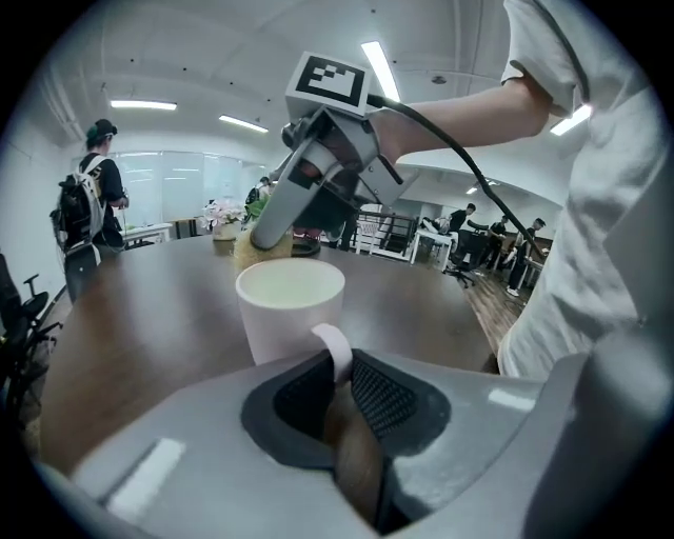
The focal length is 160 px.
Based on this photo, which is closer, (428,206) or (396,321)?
(396,321)

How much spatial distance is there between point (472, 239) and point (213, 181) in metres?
5.471

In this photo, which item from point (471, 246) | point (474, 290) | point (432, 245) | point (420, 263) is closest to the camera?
point (471, 246)

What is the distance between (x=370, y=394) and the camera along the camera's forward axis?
8.0 cm

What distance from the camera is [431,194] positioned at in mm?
3615

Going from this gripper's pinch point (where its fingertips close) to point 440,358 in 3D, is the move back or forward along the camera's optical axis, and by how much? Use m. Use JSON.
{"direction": "forward", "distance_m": 0.047}

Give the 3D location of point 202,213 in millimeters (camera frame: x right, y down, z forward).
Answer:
(-3212, -1368, 2953)

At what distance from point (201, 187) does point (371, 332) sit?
4585 millimetres

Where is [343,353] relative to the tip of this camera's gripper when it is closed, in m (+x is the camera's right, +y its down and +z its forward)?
(-0.005, 0.000, -0.014)

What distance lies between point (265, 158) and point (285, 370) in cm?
547.5

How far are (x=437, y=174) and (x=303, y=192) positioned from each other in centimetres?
473.8

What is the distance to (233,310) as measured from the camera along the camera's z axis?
0.684ft

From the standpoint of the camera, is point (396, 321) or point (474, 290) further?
point (474, 290)

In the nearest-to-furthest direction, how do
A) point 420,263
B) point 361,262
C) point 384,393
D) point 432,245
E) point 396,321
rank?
1. point 384,393
2. point 396,321
3. point 361,262
4. point 420,263
5. point 432,245

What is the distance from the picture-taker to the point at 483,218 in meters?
3.166

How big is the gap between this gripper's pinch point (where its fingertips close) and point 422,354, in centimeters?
11.6

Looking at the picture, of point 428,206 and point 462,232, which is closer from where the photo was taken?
point 462,232

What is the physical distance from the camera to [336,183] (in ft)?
0.527

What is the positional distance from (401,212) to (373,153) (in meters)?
4.634

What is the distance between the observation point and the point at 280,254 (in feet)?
0.486

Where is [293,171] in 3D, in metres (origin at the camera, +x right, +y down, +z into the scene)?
(-0.035, -0.078, 0.109)

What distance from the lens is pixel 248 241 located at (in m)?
0.134

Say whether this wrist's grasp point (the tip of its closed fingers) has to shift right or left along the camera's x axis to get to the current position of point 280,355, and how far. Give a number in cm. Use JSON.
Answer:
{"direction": "left", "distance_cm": 5.1}

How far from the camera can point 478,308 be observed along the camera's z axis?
1.846 metres

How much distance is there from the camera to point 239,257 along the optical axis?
133mm

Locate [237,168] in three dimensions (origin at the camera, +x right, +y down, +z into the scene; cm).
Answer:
(-265.6, -268.0, 332.7)

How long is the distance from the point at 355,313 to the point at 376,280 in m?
0.153
